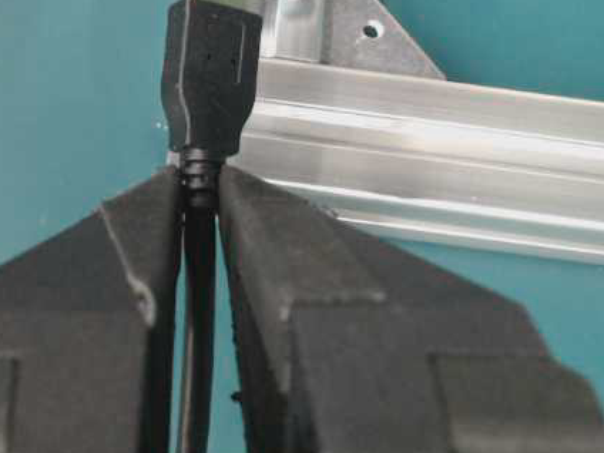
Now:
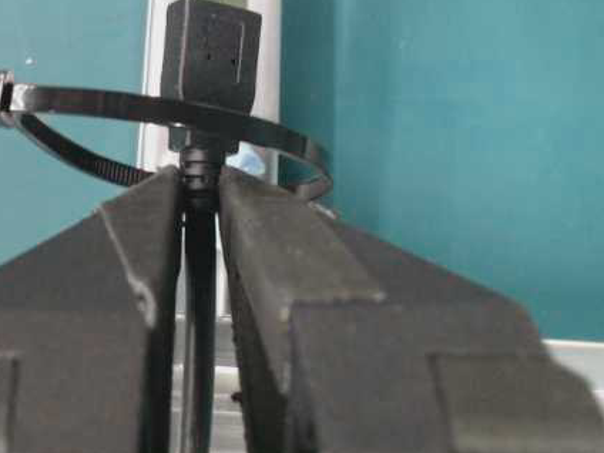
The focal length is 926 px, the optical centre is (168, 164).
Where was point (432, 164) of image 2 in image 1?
out of view
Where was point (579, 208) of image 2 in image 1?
out of view
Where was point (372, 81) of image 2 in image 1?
out of view
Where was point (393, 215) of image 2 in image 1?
[442, 10]
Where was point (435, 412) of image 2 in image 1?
on the gripper
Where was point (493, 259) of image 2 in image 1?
[537, 55]
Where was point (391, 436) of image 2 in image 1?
on the gripper
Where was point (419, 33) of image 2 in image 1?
out of view
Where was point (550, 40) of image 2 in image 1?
out of view
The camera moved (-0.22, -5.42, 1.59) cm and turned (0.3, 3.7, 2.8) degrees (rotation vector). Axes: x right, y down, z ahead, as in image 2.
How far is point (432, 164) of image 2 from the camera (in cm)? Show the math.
Same point in image 1: out of view, so can't triangulate
Depth by eye: about 23.3 cm
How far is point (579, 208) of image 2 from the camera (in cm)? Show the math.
Same point in image 1: out of view, so can't triangulate
Depth by eye: about 23.3 cm
